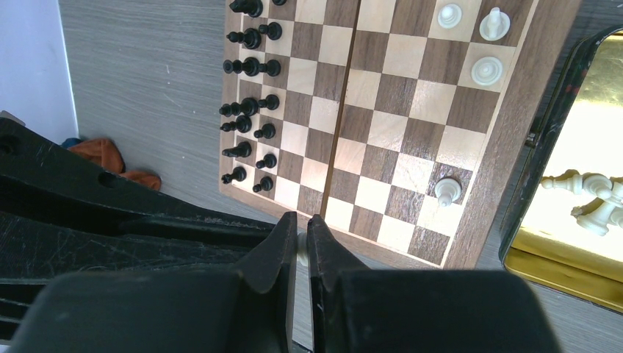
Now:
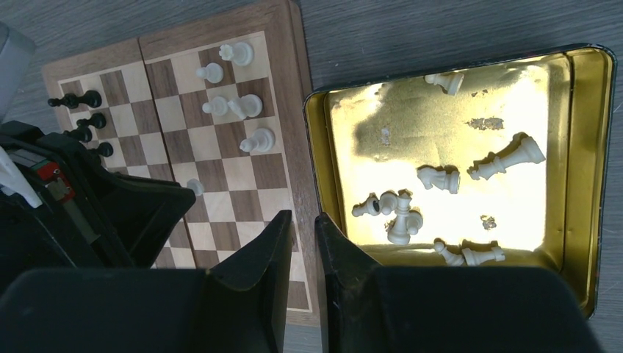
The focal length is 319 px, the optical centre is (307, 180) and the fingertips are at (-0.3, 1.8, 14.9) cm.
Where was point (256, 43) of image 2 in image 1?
out of view
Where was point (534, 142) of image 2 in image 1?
out of view
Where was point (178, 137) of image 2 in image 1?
[374, 40]
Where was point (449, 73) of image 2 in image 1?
out of view
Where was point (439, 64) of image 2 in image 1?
out of view
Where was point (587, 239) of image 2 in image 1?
out of view
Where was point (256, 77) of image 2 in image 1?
out of view
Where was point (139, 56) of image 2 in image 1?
out of view
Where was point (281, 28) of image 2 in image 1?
out of view
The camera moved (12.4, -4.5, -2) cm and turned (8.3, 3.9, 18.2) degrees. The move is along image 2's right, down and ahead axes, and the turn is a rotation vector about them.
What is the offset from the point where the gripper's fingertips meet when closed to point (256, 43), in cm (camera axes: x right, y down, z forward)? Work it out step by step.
In image 1: out of view, so can't triangulate
Estimated depth ≈ 24.5 cm
Right of the camera = (x - centre x) × depth / focal length = (256 - 307) × 24.5 / 319 = -3.9 cm
Down from the camera = (y - centre y) × depth / focal length = (43 - 180) × 24.5 / 319 = -10.5 cm
From the fingertips = (right, down, depth) - fingertips = (-3.9, -10.5, 24.5) - (-0.3, 1.8, 14.9) = (-3.6, -12.3, 9.6) cm
Between the fingers? no
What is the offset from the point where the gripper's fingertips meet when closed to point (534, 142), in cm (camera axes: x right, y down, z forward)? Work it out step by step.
In image 1: out of view, so can't triangulate
Estimated depth ≈ 20.9 cm
Right of the camera ≈ 15.1 cm
Down from the camera ≈ -2.5 cm
From the fingertips = (right, down, depth) - fingertips = (15.1, -2.5, 20.9) - (-0.3, 1.8, 14.9) = (15.4, -4.3, 6.0) cm
Between the fingers? no
